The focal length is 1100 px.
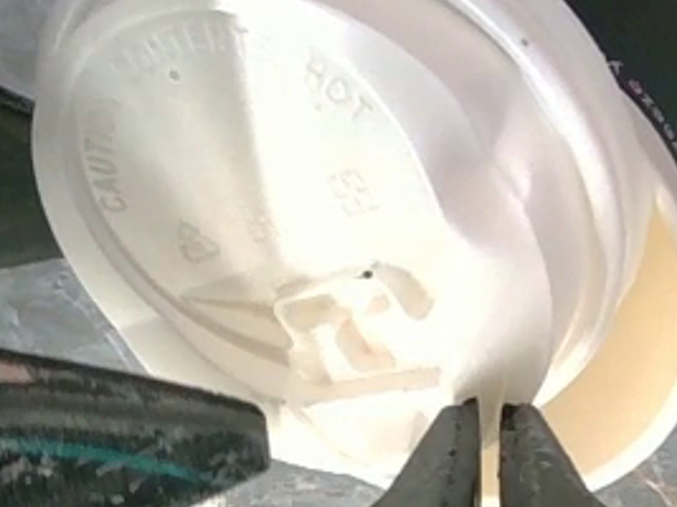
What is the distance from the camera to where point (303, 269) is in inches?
5.89

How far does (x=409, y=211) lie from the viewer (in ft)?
0.445

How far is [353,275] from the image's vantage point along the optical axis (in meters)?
0.145

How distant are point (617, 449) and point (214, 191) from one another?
0.068 metres

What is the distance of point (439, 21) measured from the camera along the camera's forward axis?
0.421ft

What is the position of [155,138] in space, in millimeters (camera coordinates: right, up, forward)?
(-23, 15, 150)

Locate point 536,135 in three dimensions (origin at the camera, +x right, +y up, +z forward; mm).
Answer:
(24, 14, 131)

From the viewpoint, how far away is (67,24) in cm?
15.3

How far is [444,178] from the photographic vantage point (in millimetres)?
130

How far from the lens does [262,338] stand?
160 mm

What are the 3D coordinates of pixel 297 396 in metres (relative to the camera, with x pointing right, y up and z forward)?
(-0.005, -0.021, 0.162)

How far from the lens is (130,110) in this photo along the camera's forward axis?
149 millimetres

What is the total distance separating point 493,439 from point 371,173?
0.119 feet

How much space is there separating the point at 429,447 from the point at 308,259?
0.121 feet

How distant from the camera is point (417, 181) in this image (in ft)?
0.435

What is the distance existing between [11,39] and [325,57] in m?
0.220

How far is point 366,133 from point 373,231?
0.045ft
